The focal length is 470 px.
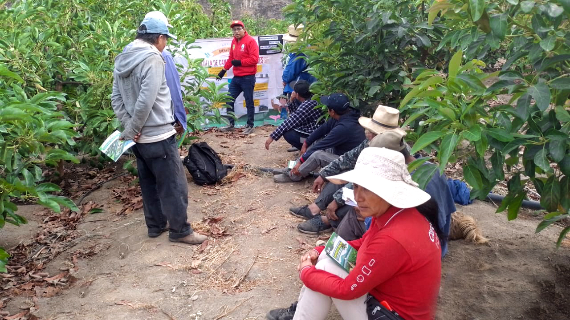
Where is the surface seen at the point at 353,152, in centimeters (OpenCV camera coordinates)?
(65, -7, 441)

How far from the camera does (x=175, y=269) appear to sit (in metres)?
3.95

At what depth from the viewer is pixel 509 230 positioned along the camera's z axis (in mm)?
4285

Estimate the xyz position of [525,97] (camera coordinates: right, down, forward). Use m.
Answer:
(1.01, -0.26, 1.97)

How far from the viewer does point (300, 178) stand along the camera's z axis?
18.9 feet

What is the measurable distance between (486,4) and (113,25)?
15.6ft

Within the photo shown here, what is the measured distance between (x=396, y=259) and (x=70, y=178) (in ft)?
17.6

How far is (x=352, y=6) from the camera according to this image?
4.00 meters

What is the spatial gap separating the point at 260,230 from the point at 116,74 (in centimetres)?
196

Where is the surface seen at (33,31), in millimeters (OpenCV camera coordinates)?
(-2796, -1424, 5203)

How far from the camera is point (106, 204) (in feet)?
18.2

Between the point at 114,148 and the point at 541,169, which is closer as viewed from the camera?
the point at 541,169

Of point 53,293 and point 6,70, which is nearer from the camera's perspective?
point 6,70

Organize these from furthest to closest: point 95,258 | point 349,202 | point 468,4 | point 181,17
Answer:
point 181,17
point 95,258
point 349,202
point 468,4

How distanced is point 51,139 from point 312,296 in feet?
7.07

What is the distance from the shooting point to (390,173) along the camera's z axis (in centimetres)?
238

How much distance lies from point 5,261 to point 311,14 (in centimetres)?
333

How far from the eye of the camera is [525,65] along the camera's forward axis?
9.78ft

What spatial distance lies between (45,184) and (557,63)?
328 cm

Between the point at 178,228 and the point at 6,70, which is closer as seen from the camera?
the point at 6,70

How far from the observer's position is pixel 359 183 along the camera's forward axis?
233cm

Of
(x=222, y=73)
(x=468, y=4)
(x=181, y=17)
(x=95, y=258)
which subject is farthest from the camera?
(x=222, y=73)

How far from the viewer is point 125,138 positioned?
3887 millimetres
